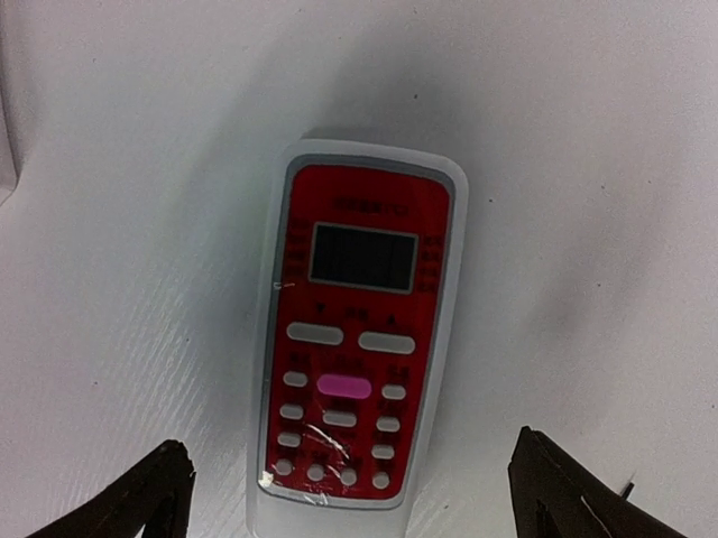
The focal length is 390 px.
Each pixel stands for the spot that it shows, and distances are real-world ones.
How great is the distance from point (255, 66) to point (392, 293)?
0.283 ft

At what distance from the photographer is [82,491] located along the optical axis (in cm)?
12.3

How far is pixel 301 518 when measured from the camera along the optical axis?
0.396ft

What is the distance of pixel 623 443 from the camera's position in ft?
0.386

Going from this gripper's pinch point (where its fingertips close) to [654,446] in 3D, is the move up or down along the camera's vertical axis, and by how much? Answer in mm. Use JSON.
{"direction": "down", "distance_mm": 24}

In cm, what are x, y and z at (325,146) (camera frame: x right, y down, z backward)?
(-0.8, -3.8, -11.5)

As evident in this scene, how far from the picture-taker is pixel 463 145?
114 millimetres

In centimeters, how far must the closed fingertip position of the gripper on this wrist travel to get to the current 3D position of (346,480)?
1.5

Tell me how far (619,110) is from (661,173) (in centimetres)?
3.0

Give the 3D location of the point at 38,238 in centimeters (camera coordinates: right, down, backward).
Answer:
(-12.3, -1.2, -11.8)

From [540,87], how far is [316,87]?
76 millimetres

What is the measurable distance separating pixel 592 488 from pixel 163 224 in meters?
0.140

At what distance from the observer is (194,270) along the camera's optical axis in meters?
0.117

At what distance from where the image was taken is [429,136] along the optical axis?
114mm

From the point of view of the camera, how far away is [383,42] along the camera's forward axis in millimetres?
113

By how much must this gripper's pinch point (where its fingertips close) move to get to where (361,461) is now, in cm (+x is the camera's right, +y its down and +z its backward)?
(0.4, 0.4, -1.1)

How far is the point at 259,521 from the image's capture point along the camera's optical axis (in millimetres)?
121

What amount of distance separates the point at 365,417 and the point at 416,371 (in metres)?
0.019

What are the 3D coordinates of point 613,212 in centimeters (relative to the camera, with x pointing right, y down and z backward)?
(9.3, -2.0, -11.4)

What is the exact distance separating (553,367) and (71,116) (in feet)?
0.661

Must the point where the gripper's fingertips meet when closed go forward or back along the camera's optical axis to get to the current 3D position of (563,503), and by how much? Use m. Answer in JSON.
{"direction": "back", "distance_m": 0.027}

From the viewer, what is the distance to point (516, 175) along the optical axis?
11.4 cm
